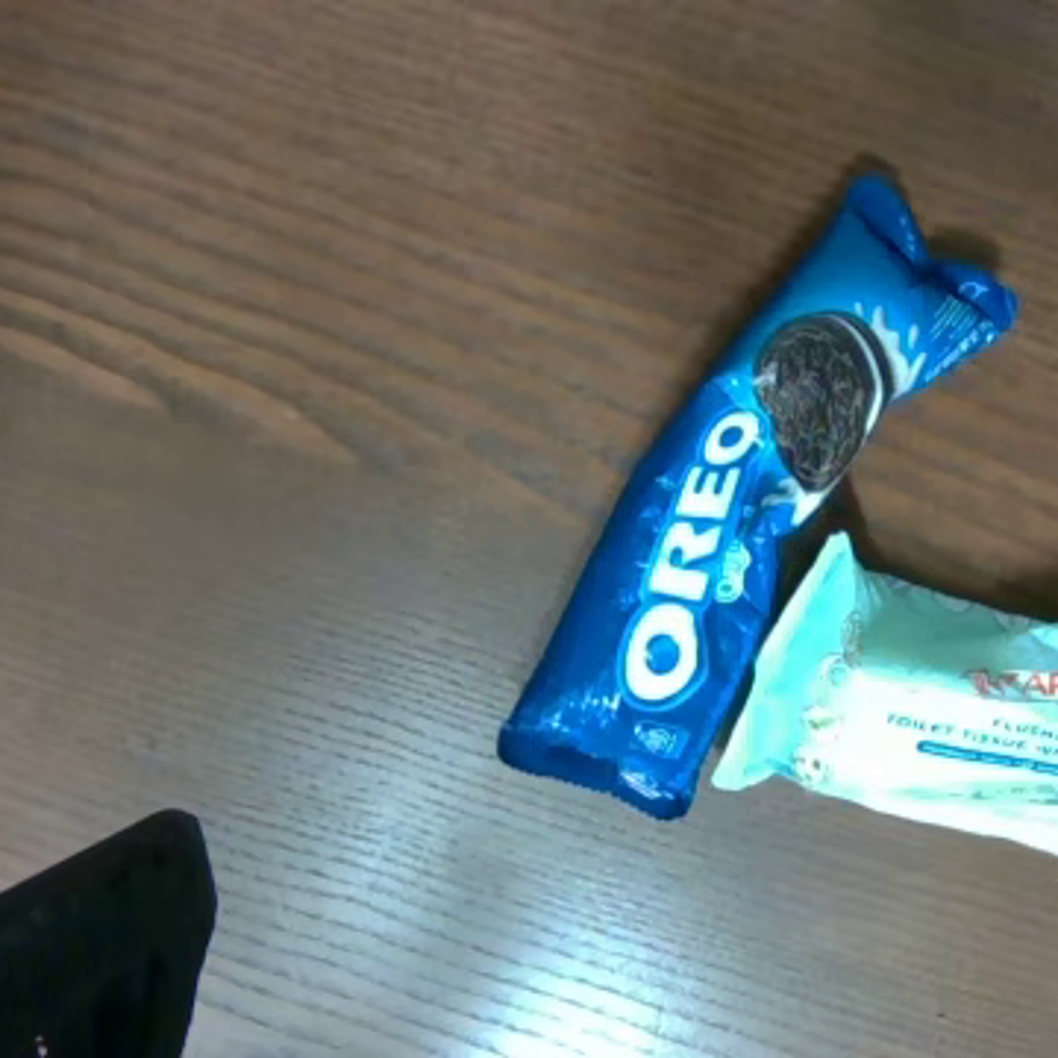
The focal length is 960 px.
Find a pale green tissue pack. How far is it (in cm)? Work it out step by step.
Location: (941, 709)
Edges: (923, 820), (977, 603)
Size in the image = √((977 − 923)² + (820 − 603)²) = 224 px
True size ≈ 6.5 cm
Distance = focal length × true size / size in the image = 960 × 6.5 / 224 = 27.9 cm
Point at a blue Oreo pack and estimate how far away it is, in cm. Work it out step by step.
Location: (883, 312)
Edges: (566, 781), (925, 243)
Size in the image = √((925 − 566)² + (781 − 243)²) = 647 px
True size ≈ 18.8 cm
Distance = focal length × true size / size in the image = 960 × 18.8 / 647 = 27.9 cm
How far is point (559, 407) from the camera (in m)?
0.291
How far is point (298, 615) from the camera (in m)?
0.294
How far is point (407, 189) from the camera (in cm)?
28.6
